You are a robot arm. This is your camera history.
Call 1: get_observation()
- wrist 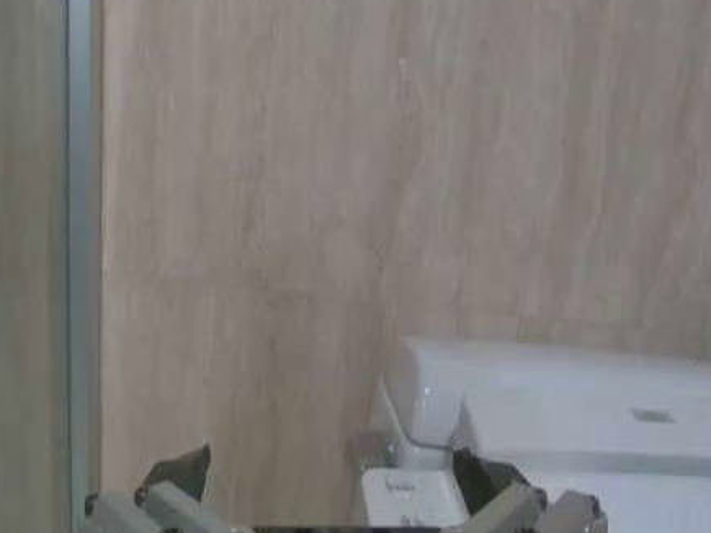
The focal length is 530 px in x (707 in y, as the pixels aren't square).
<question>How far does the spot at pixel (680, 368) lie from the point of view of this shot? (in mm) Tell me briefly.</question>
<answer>About 668 millimetres from the camera.</answer>
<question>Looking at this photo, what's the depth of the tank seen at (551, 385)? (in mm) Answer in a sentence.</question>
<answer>It's roughly 588 millimetres from the lens.</answer>
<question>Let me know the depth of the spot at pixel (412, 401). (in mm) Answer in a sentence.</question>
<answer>The spot at pixel (412, 401) sits about 574 millimetres away.</answer>
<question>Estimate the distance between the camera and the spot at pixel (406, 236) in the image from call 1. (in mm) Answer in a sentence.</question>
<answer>That's 713 millimetres.</answer>
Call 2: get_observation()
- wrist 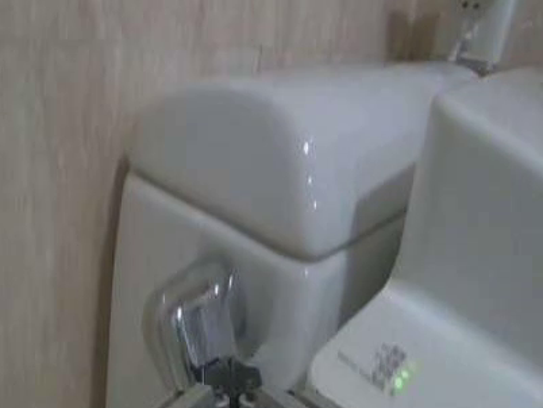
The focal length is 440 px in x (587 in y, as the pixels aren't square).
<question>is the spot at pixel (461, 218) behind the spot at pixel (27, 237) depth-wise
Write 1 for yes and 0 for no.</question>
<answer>0</answer>
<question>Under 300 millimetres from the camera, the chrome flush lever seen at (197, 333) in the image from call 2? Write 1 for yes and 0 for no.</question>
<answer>1</answer>
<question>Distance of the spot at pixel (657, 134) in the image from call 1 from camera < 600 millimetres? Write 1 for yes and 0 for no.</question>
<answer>0</answer>
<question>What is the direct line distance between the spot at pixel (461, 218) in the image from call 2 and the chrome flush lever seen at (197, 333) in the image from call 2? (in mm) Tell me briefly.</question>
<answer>roughly 130 millimetres</answer>
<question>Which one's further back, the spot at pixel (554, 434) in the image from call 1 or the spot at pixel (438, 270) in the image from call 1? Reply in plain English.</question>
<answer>Looks like the spot at pixel (438, 270) in the image from call 1.</answer>
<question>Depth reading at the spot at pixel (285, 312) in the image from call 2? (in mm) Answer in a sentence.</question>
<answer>The depth is 235 millimetres.</answer>
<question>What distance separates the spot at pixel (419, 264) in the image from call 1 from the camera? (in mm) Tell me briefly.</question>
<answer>About 723 millimetres.</answer>
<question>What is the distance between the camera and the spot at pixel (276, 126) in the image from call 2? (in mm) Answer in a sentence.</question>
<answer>The spot at pixel (276, 126) in the image from call 2 sits about 241 millimetres away.</answer>
